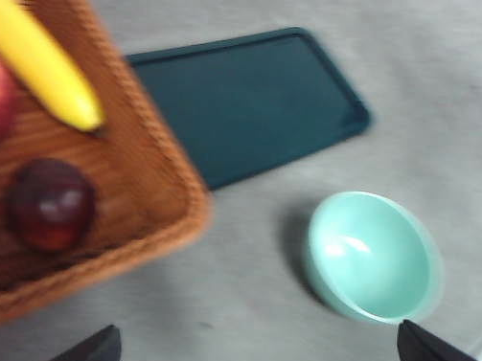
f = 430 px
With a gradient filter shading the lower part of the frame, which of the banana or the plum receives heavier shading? the plum
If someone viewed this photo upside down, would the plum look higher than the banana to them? yes
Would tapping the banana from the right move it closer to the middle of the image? no
